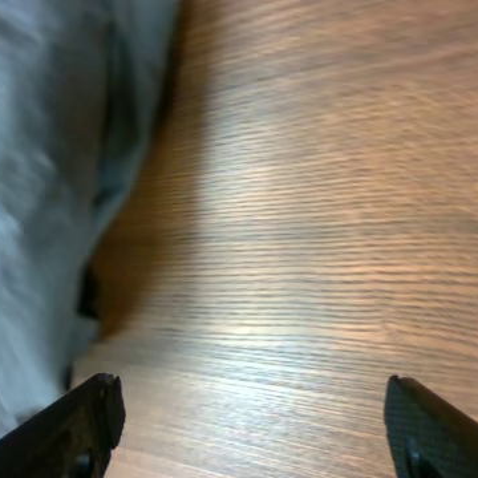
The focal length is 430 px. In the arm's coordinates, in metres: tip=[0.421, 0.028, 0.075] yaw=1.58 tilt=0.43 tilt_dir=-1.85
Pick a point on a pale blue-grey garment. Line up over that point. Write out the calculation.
Pale blue-grey garment: at (13, 104)
Going straight down, the gripper lands at: (343, 267)
Gap right in the image ≈ -0.108 m
Gap up in the image ≈ 0.061 m
Image right, in the arm's axes = (cos(yaw), sin(yaw)) = (cos(1.58), sin(1.58)) = (-0.009, 1.000)
Image up, in the arm's axes = (-sin(yaw), cos(yaw)) = (-1.000, -0.009)
Move = gap right · image right + gap up · image up = -0.108 · (-0.009, 1.000) + 0.061 · (-1.000, -0.009) = (-0.060, -0.109) m
New position = tip + move = (0.421, 0.028) + (-0.060, -0.109) = (0.361, -0.081) m
Distance to move = √((-0.060)² + (-0.109)²) = 0.124 m
Lined up already (within 0.02 m)? 0.124 ≥ 0.02, so no
